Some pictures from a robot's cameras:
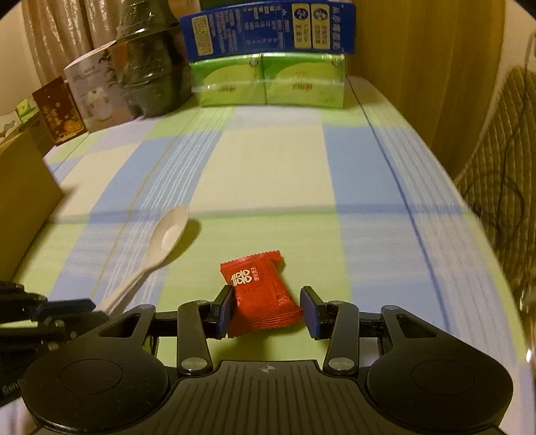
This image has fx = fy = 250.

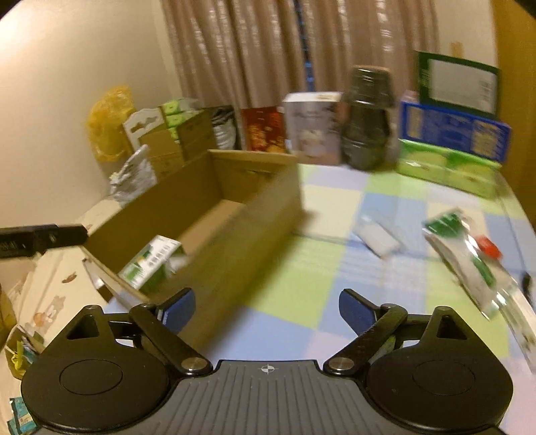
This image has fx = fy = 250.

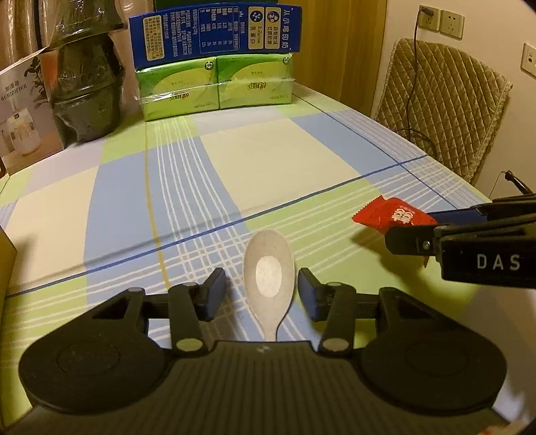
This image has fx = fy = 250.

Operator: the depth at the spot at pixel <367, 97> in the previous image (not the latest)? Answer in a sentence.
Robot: I'd say 0.456 meters.
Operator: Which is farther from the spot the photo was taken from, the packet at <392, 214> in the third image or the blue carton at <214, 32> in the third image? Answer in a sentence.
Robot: I think the blue carton.
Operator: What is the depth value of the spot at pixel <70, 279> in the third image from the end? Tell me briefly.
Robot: Close to 0.197 meters.
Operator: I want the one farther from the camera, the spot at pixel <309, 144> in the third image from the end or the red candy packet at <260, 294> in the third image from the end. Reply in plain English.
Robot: Farther: the spot at pixel <309, 144> in the third image from the end
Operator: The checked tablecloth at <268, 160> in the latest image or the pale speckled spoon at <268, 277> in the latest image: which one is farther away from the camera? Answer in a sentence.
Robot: The checked tablecloth is further.
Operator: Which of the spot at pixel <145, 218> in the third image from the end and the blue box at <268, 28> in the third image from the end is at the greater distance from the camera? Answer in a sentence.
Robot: It's the blue box at <268, 28> in the third image from the end.
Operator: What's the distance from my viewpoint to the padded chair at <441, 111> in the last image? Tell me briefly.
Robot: 0.559 meters.
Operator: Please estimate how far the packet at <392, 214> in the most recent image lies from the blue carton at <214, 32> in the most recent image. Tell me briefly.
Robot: ~0.356 meters
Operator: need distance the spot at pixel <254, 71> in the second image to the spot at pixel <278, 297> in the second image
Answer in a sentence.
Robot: It's about 1.548 meters.
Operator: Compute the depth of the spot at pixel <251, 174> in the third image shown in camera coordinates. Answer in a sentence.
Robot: I'd say 0.256 meters.
